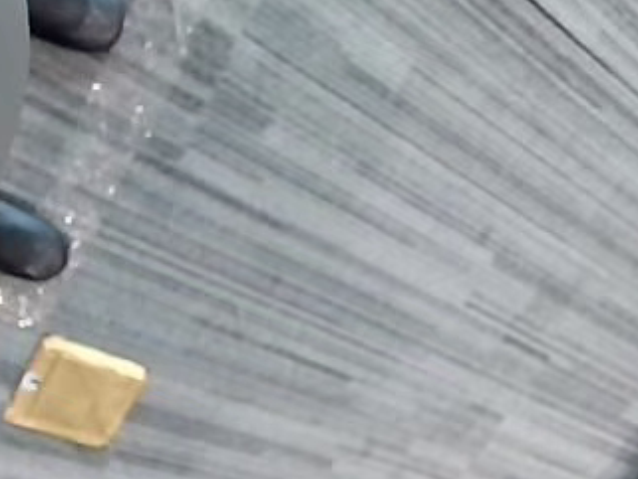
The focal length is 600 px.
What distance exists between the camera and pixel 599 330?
865mm

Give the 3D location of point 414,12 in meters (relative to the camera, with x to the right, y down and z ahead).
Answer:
(0.099, -0.232, 0.636)

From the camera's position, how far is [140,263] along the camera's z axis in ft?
2.17

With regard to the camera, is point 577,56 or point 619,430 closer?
point 577,56

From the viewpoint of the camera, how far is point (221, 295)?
69.9 centimetres

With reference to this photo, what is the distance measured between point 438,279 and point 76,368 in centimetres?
44.2

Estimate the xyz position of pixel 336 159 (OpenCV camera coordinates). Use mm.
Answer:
(20, -86, 670)

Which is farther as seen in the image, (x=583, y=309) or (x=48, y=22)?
(x=583, y=309)

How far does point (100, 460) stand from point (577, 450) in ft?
2.39

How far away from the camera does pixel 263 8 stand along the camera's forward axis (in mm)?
604

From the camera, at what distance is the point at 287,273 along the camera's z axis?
0.71 metres

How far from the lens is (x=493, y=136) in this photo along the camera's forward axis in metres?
0.71

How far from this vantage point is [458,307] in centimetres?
78.7

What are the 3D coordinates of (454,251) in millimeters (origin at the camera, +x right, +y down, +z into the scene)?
(171, 16, 752)

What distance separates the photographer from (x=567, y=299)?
0.83 metres

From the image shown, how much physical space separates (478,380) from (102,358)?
0.50 meters

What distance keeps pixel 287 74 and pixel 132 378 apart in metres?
0.39

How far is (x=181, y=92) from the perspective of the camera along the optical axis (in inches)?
24.10

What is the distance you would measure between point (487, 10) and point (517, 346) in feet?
1.47

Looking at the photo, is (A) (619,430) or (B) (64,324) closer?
(B) (64,324)

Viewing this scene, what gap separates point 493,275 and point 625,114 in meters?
0.25
